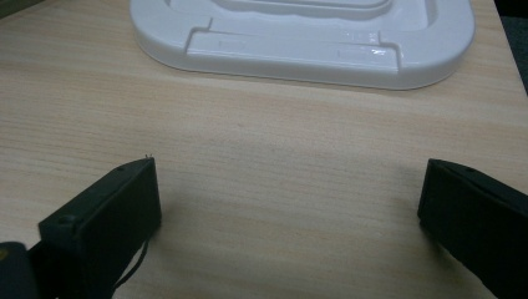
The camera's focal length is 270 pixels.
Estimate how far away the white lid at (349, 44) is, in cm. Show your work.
Real size ≈ 15.2 cm
Edge pixels: (140, 44), (468, 44)
Size in the image = 468 − 140 = 328 px
Distance from the camera = focal length × real size / size in the image = 270 × 15.2 / 328 = 12.5 cm
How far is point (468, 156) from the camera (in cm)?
10.9
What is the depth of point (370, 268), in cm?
9.0
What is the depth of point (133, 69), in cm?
13.1
